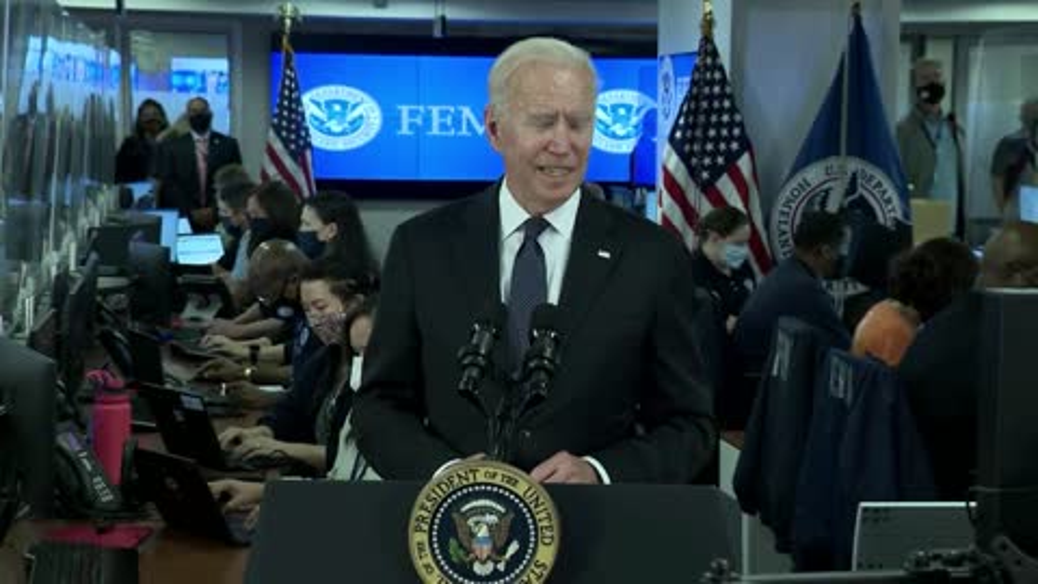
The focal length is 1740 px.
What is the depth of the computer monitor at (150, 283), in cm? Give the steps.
Edge pixels: (148, 242), (153, 325)
Real size: about 34.0 cm
Size in pixels = sqrt((153 - 148)^2 + (325 - 242)^2) = 83 px
Distance = focal length * real size / size in pixels = 1740 * 34.0 / 83 = 712.8 cm
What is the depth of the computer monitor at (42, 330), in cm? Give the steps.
Edge pixels: (50, 308), (48, 357)
Real size: about 12.0 cm
Size in pixels = sqrt((50 - 48)^2 + (357 - 308)^2) = 49 px
Distance = focal length * real size / size in pixels = 1740 * 12.0 / 49 = 426.1 cm
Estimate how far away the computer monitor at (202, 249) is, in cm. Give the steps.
Edge pixels: (174, 250), (224, 250)
Real size: about 26.1 cm
Size in pixels = 224 - 174 = 50 px
Distance = focal length * real size / size in pixels = 1740 * 26.1 / 50 = 908.3 cm
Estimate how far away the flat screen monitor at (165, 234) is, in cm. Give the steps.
Edge pixels: (152, 210), (173, 259)
Real size: about 28.4 cm
Size in pixels = sqrt((173 - 152)^2 + (259 - 210)^2) = 53 px
Distance = focal length * real size / size in pixels = 1740 * 28.4 / 53 = 932.4 cm
